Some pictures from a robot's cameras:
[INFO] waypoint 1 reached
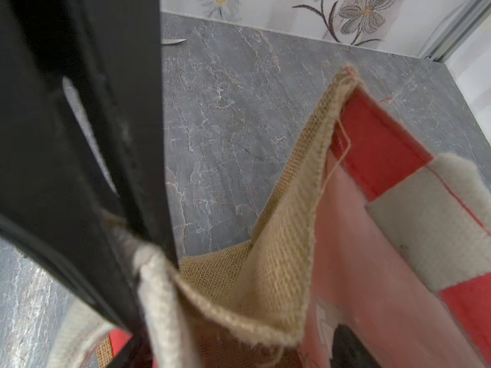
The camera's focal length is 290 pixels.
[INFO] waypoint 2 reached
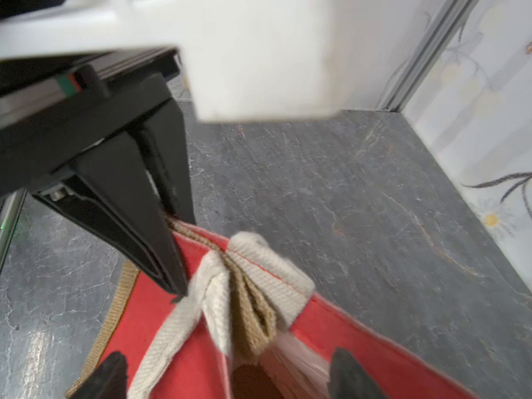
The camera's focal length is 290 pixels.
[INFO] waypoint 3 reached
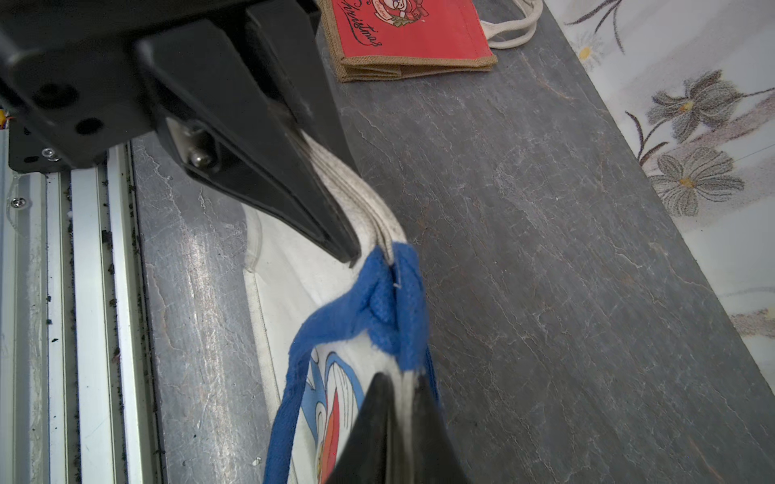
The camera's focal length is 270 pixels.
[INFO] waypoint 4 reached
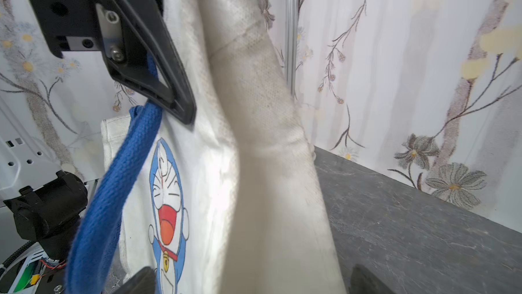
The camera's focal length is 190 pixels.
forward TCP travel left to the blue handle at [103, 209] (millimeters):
25
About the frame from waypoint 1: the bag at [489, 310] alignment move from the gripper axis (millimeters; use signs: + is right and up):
(84, 8)
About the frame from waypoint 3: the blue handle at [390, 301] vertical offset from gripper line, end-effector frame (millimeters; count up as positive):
29
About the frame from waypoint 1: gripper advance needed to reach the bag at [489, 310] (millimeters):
7
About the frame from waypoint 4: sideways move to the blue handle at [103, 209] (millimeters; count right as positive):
-84
